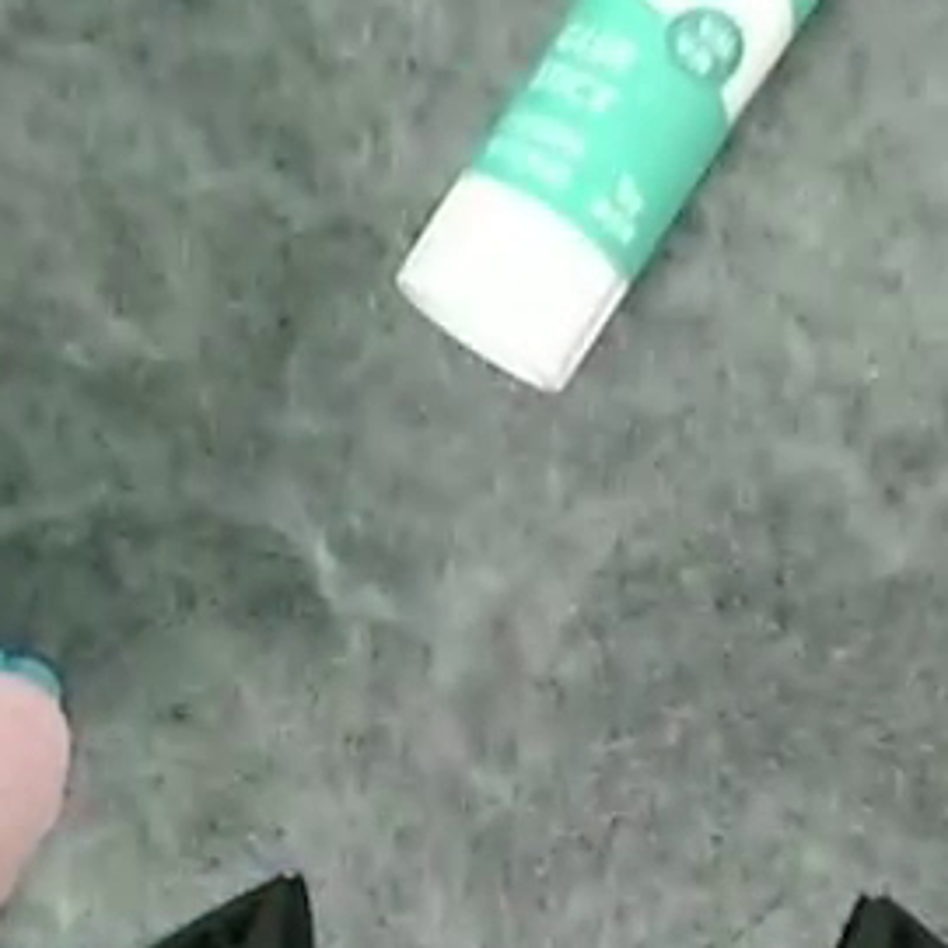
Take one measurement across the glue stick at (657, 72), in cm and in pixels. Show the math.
Real size ~ 1.9 cm
Edges: (566, 12), (732, 123)
Size in the image = sqrt((732 - 566)**2 + (123 - 12)**2) = 200 px
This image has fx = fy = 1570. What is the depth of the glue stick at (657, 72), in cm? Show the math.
Distance from the camera = focal length * real size / size in the image = 1570 * 1.9 / 200 = 14.9 cm
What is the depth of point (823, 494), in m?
0.171
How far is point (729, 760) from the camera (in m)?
0.173
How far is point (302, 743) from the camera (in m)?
0.174
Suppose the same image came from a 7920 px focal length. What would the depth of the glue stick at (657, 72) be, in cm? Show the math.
Distance from the camera = focal length * real size / size in the image = 7920 * 1.9 / 200 = 75.2 cm
